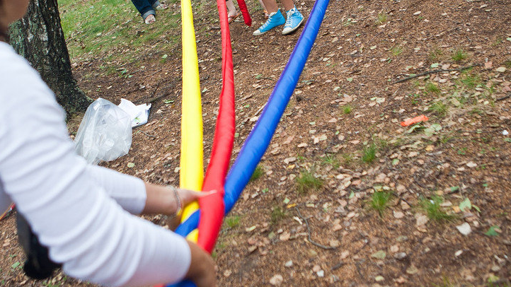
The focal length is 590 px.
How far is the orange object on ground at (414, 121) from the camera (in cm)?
373.0
